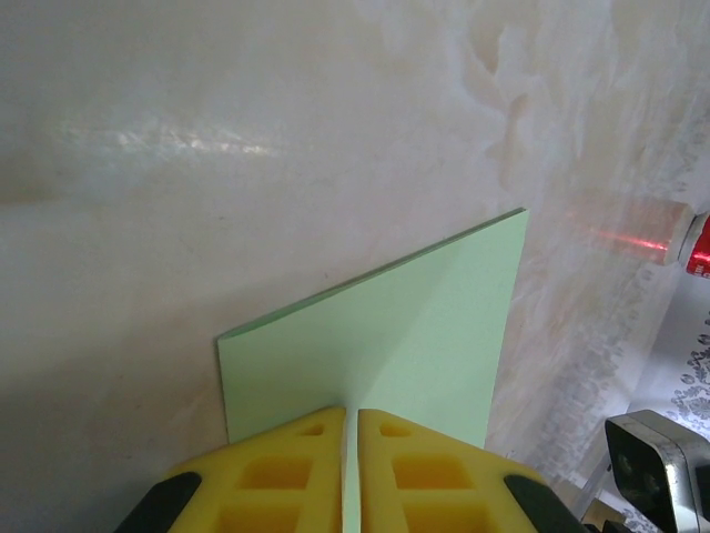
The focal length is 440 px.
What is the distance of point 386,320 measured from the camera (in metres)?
0.093

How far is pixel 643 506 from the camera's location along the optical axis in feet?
0.668

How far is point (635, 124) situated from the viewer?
179 mm

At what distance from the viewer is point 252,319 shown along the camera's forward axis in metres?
0.068

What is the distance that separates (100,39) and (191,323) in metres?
0.035

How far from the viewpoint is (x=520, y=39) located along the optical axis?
0.096m

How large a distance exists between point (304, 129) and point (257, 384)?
0.137 feet

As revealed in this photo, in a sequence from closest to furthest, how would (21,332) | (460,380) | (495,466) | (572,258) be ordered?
(21,332) < (495,466) < (460,380) < (572,258)

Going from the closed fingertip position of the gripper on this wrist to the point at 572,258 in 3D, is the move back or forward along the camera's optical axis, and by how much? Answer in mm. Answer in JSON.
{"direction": "forward", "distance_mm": 83}

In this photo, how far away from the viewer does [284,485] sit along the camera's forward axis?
0.235 ft

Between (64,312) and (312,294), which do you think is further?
(312,294)

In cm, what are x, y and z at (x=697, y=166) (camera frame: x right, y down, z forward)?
(26.6, -7.9, 32.8)

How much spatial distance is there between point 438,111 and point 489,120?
0.068 feet

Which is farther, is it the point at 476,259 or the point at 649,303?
the point at 649,303

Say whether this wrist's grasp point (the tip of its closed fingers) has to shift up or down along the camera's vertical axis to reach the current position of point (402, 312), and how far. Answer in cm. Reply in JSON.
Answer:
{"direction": "up", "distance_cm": 2.5}

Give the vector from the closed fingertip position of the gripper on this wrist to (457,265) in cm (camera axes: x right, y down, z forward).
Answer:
(2.6, -3.5, 1.4)

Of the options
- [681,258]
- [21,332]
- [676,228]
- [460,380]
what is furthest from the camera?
[681,258]

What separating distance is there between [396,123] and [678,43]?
0.610 ft

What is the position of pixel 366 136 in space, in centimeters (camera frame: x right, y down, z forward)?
(0.3, -2.2, 7.3)

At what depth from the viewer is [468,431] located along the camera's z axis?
5.95 inches

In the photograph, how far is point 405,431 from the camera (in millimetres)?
79

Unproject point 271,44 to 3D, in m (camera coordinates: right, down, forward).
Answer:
(-0.010, -0.029, 0.056)

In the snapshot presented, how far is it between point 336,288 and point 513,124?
0.064 m

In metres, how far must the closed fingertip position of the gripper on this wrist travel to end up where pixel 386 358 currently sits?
0.017

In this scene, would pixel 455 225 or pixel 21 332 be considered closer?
pixel 21 332

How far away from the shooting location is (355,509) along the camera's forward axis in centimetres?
10.9

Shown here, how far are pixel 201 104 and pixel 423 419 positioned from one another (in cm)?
10.1
